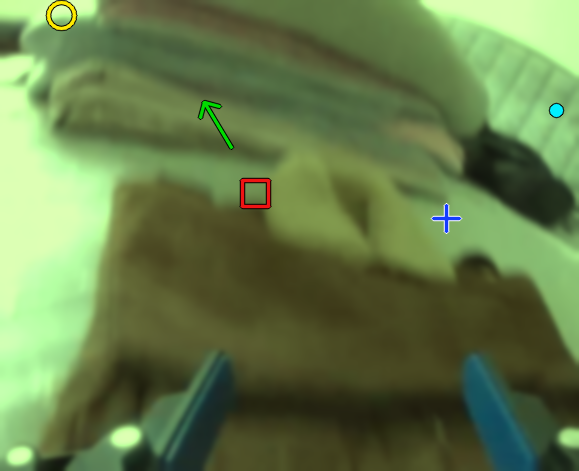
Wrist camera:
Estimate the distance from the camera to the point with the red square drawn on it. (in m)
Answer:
about 0.528 m
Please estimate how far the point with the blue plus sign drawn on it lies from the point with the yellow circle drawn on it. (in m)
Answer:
about 0.814 m
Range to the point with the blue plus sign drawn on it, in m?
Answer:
about 0.754 m
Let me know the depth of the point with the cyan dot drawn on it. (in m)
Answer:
about 1.560 m
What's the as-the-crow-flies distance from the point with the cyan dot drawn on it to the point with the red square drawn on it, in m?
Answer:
about 1.780 m
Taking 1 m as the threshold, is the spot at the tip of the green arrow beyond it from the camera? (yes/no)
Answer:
no
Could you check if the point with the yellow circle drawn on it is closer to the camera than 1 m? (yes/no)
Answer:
yes
